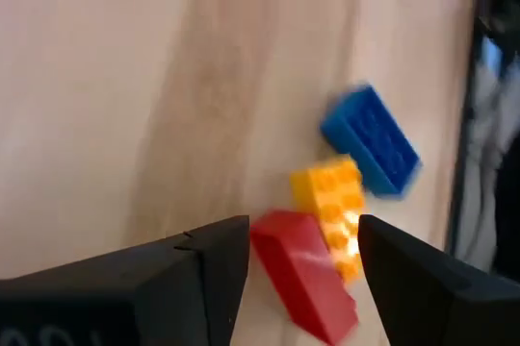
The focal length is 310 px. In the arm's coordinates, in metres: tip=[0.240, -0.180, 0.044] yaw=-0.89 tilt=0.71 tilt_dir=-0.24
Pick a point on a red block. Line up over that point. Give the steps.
Red block: pixel (300, 274)
Where the gripper would land: (240, 220)
Gap right in the image ≈ 0.014 m
Gap up in the image ≈ -0.022 m
Image right, in the arm's axes = (cos(yaw), sin(yaw)) = (cos(-0.89), sin(-0.89)) = (0.629, -0.777)
Image up, in the arm's axes = (-sin(yaw), cos(yaw)) = (0.777, 0.629)
Move = gap right * image right + gap up * image up = 0.014 * (0.629, -0.777) + (-0.022) * (0.777, 0.629) = (-0.008, -0.025) m
Goal = tip + move = (0.240, -0.180) + (-0.008, -0.025) = (0.232, -0.205) m
Distance to move = sqrt((-0.008)^2 + (-0.025)^2) = 0.026 m
Lined up before the move (within 0.02 m)? 0.026 >= 0.02, so no
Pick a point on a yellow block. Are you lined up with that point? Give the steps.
Yellow block: pixel (332, 201)
Where the gripper would land: (240, 220)
Gap right in the image ≈ 0.040 m
Gap up in the image ≈ 0.009 m
Image right, in the arm's axes = (cos(yaw), sin(yaw)) = (cos(-0.89), sin(-0.89)) = (0.629, -0.777)
Image up, in the arm's axes = (-sin(yaw), cos(yaw)) = (0.777, 0.629)
Move = gap right * image right + gap up * image up = 0.040 * (0.629, -0.777) + 0.009 * (0.777, 0.629) = (0.032, -0.025) m
Goal = tip + move = (0.240, -0.180) + (0.032, -0.025) = (0.272, -0.205) m
Distance to move = sqrt(0.032^2 + (-0.025)^2) = 0.041 m
Lined up (within 0.02 m)? 0.041 >= 0.02, so no
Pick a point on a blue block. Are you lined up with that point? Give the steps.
Blue block: pixel (372, 141)
Where the gripper would land: (240, 220)
Gap right in the image ≈ 0.071 m
Gap up in the image ≈ 0.042 m
Image right, in the arm's axes = (cos(yaw), sin(yaw)) = (cos(-0.89), sin(-0.89)) = (0.629, -0.777)
Image up, in the arm's axes = (-sin(yaw), cos(yaw)) = (0.777, 0.629)
Move = gap right * image right + gap up * image up = 0.071 * (0.629, -0.777) + 0.042 * (0.777, 0.629) = (0.077, -0.029) m
Goal = tip + move = (0.240, -0.180) + (0.077, -0.029) = (0.317, -0.209) m
Distance to move = sqrt(0.077^2 + (-0.029)^2) = 0.082 m
Lined up (within 0.02 m)? 0.082 >= 0.02, so no
